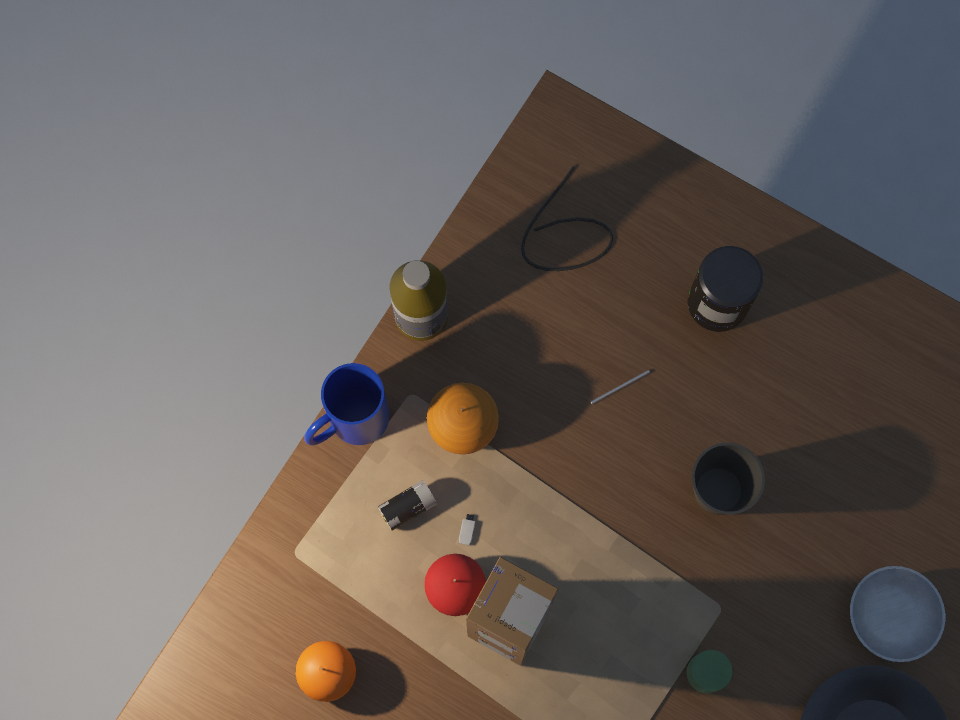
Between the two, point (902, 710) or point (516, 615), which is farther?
point (902, 710)

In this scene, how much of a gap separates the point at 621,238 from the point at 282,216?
32.42 inches

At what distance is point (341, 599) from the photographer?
1.81 meters

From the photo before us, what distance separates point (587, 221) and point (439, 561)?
0.47 m

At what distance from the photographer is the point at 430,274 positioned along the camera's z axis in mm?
1774

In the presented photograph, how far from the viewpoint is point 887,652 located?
1786 millimetres

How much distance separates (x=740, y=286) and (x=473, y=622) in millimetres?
504

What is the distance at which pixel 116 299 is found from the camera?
254.3cm

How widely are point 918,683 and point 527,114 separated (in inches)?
32.58

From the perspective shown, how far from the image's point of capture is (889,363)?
1.89m

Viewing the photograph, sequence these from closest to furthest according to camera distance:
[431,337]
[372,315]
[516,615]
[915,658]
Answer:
[516,615] → [915,658] → [431,337] → [372,315]

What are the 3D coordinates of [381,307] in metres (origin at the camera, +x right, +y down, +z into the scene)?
(-0.159, -0.085, 2.539)

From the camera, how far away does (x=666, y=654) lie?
179.6cm

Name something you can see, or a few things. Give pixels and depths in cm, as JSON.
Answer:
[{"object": "plug", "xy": [467, 530], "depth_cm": 182.7}, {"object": "cylinder", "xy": [709, 671], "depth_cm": 175.1}]

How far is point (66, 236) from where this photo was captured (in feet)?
8.44

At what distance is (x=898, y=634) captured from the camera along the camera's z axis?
5.907ft

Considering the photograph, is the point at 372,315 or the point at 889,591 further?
the point at 372,315

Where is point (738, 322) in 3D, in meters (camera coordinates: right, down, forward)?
(0.309, -0.045, 1.879)
